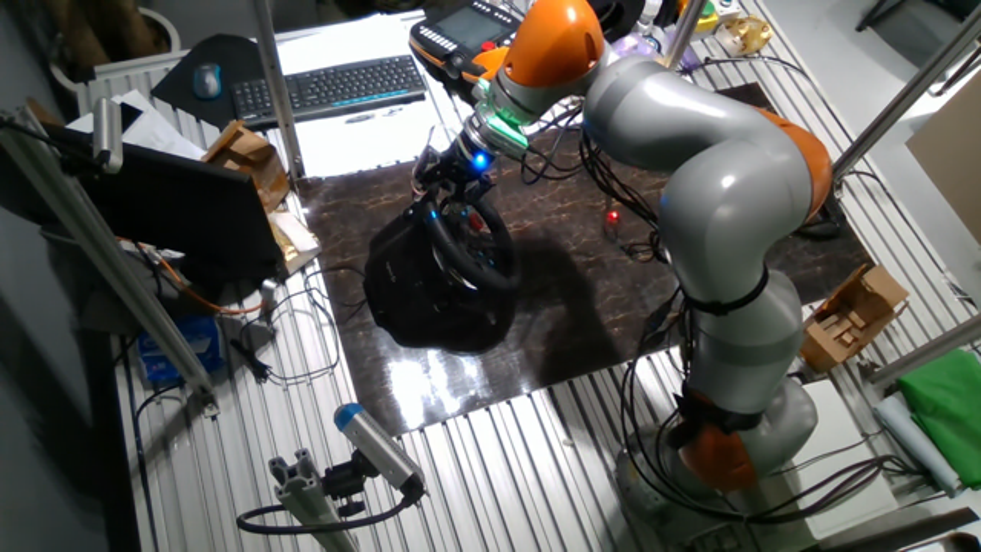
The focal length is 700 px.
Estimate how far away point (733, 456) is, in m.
0.935
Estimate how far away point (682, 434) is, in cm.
97.4
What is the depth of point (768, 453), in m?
0.942
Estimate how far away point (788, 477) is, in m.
0.975
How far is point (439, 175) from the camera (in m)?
1.195
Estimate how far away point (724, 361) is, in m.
0.901
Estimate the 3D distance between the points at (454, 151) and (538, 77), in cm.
20.4
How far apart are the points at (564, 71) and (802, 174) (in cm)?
39.2
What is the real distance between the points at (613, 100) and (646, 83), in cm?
4.5
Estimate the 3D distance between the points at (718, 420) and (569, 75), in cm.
53.4
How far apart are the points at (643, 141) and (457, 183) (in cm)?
41.7
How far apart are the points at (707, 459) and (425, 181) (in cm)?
63.6
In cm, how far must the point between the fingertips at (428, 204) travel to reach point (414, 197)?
3.5
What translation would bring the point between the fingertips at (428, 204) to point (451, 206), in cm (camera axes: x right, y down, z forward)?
4.2, 0.3, -0.5
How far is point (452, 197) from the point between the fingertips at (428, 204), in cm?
4.7
